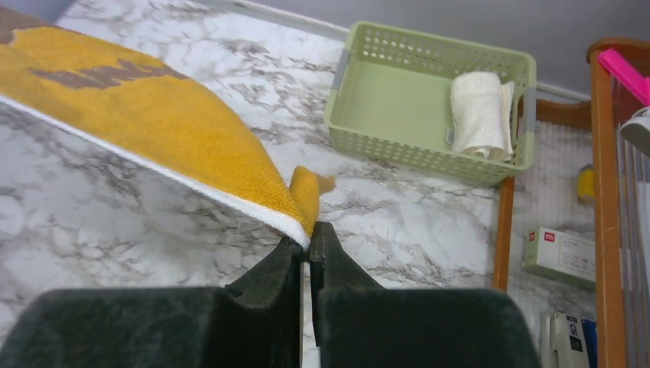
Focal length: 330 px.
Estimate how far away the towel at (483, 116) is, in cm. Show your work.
True size ≈ 8.1 cm
Edges: (453, 116), (508, 116)
Apparent size = 508 − 453 = 55 px
Distance from the camera = focal length × true size ÷ apparent size = 330 × 8.1 ÷ 55 = 48.6 cm
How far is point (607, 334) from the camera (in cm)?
30.1
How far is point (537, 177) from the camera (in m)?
0.528
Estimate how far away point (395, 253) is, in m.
0.488
